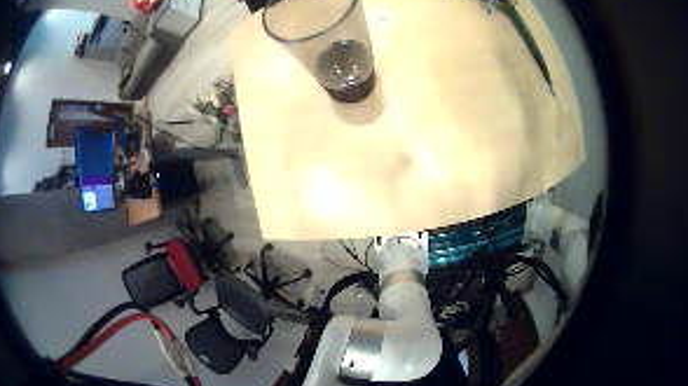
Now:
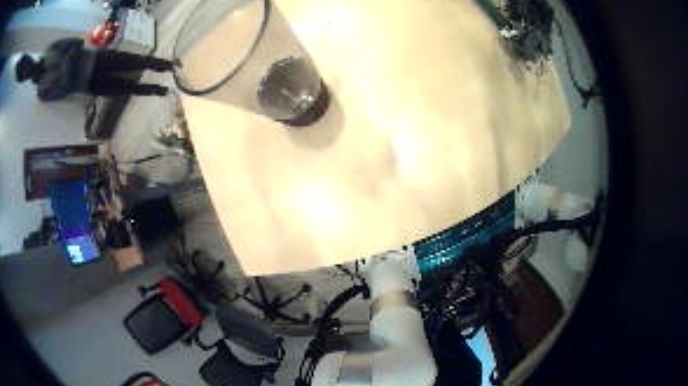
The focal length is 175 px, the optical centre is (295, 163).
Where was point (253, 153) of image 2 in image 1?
[296, 121]
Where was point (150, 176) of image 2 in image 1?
[181, 138]
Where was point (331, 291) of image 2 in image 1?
[329, 281]
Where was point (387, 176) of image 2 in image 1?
[415, 161]
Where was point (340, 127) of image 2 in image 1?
[380, 110]
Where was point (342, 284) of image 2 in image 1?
[342, 277]
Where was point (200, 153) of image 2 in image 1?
[243, 115]
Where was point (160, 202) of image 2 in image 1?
[185, 164]
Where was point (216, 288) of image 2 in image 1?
[219, 258]
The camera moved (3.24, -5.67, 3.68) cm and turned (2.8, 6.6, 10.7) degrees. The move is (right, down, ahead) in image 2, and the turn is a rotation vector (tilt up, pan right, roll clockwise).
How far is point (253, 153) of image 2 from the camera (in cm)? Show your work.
Match in image 1: (296, 121)
Lens distortion: small
Corrected for the turn = (296, 121) rotated by (-2.8, -6.6, -10.7) degrees = (269, 132)
Shift in y = 132 − 153 = -21 px
Pixels from centre = 132 − 163 = -31 px
Depth = (focal length × move down − pixels from centre × move ahead) ÷ shift = (175 × (-5.67) − (-31) × 3.68) ÷ (-21) = (-992.25 − (-114.08)) ÷ (-21) = -878.17 ÷ (-21) = 41.8 cm
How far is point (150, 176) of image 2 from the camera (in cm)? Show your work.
Match in image 1: (181, 138)
Lens distortion: too large to triangulate
Depth ≈ 168.9 cm
